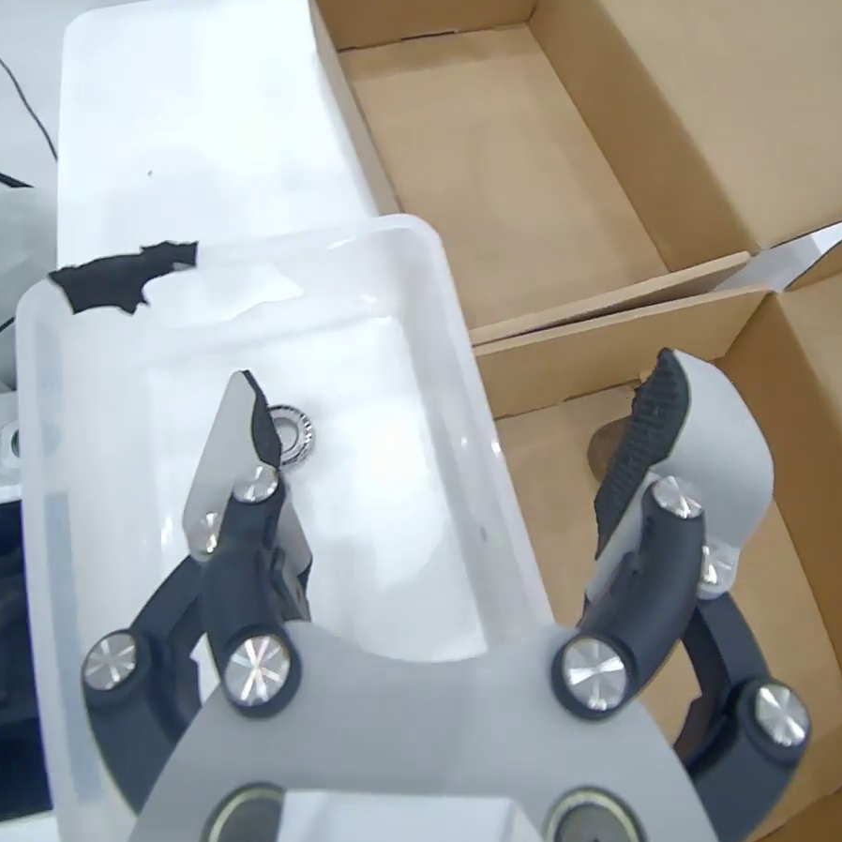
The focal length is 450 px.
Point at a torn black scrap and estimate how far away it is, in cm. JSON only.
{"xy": [121, 276], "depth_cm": 20.3}
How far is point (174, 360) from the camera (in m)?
0.281
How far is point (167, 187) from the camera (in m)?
0.322
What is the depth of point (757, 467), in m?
0.083
